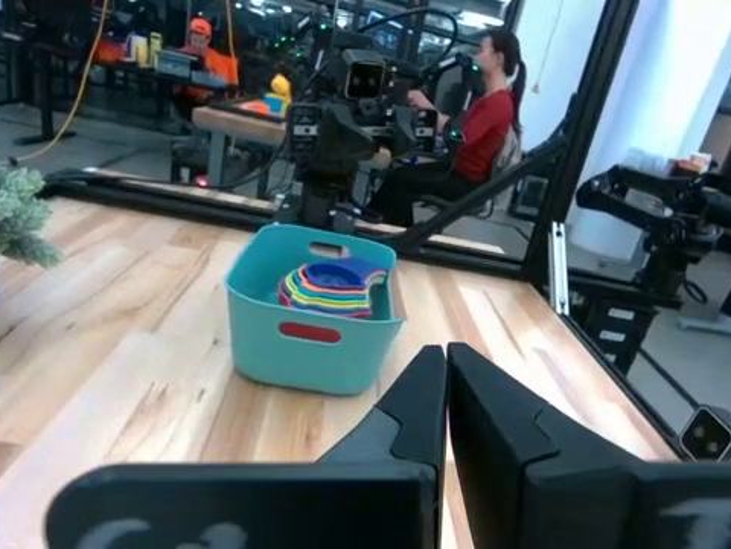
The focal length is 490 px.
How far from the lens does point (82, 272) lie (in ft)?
1.749

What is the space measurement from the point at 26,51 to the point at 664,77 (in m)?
4.178

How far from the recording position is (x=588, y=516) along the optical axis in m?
0.042

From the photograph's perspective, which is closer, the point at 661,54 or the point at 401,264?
the point at 401,264

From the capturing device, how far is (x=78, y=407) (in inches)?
13.76

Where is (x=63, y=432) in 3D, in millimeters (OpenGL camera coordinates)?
(-194, -101, -327)

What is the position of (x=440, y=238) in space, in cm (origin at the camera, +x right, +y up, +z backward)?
(13.3, 6.2, -85.5)

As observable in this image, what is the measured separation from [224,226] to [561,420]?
734 millimetres

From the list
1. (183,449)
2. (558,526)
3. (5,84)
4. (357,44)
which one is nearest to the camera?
(558,526)

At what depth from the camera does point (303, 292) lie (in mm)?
418

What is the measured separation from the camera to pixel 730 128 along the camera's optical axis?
10.915 feet

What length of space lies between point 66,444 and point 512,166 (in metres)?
0.668

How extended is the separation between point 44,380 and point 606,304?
774mm

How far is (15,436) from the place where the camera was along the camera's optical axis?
0.317 meters

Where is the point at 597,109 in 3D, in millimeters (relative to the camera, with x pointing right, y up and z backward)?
(345, 245, -709)

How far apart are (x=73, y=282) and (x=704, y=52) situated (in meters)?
3.646

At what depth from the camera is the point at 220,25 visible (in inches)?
132.62

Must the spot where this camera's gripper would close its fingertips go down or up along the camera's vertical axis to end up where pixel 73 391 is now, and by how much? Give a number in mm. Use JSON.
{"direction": "down", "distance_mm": 63}

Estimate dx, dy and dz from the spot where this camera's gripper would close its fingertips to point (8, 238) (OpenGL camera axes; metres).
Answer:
(-0.279, 0.047, -0.269)

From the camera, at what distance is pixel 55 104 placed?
12.013ft

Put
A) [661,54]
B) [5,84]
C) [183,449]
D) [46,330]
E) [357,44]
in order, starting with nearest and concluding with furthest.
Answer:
[183,449] → [46,330] → [357,44] → [661,54] → [5,84]

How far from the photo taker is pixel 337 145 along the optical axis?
0.568m

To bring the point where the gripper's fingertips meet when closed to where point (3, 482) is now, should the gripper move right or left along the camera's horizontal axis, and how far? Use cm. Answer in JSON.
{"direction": "left", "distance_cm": 21.9}

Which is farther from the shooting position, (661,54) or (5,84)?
(5,84)

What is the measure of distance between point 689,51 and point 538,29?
3.240 ft

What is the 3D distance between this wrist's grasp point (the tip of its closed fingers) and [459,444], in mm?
22
